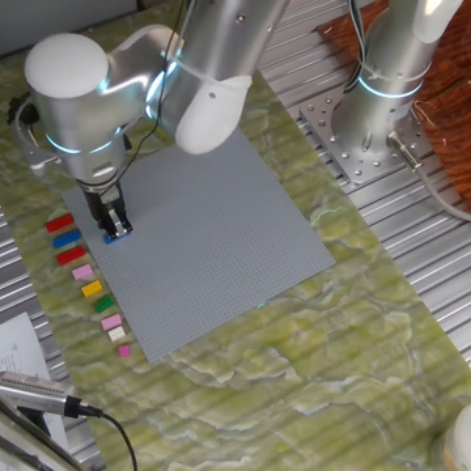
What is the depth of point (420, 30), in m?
0.942
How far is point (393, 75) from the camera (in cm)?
103.7
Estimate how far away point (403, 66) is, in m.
1.016
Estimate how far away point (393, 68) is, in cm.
102.5
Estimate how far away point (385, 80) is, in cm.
105.3
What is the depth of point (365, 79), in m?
1.082
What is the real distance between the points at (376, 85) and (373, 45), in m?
0.079
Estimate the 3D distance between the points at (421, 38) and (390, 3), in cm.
7.6
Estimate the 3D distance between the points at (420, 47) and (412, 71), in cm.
5.5
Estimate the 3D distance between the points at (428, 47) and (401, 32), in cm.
6.3
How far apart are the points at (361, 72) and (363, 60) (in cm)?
2.4
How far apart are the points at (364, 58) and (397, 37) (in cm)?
9.5
